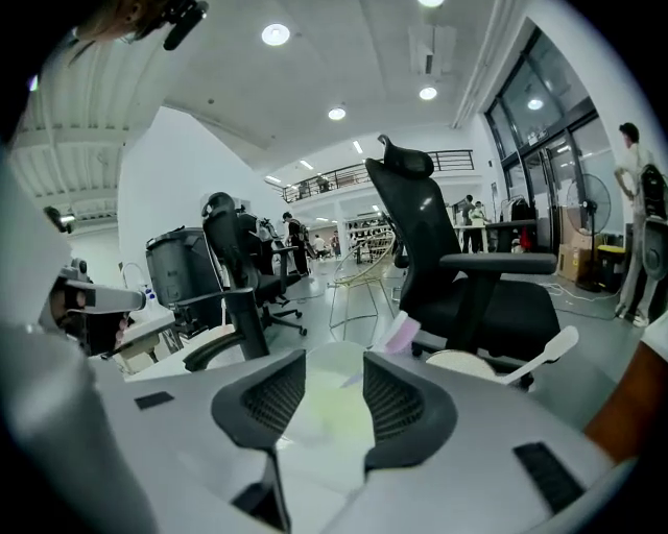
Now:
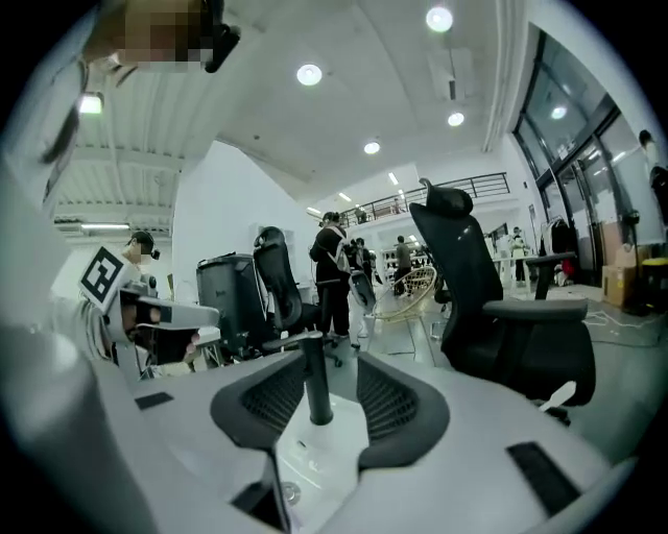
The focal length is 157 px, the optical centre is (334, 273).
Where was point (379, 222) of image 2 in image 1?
[342, 191]
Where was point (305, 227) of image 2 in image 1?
[263, 198]
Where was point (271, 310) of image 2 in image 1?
[227, 284]
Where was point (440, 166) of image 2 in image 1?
[407, 137]
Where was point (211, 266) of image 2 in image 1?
[160, 245]
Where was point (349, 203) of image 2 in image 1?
[310, 172]
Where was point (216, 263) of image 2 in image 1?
[165, 240]
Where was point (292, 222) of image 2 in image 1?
[249, 192]
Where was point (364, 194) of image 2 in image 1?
[327, 162]
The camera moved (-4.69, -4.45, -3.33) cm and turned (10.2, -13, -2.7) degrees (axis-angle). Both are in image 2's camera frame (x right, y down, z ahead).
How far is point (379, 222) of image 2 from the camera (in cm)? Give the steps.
Match in image 1: (342, 191)
Lens distortion: small
Without the rotation = (342, 191) rotated by (-10.2, 13, 2.7) degrees = (380, 223)
Disparity in x = 380 − 379 = 1 px, too small to triangulate
Estimated depth ≈ 536.5 cm
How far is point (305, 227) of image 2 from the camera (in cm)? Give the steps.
Match in image 1: (263, 198)
Lens distortion: too large to triangulate
Estimated depth ≈ 383.0 cm
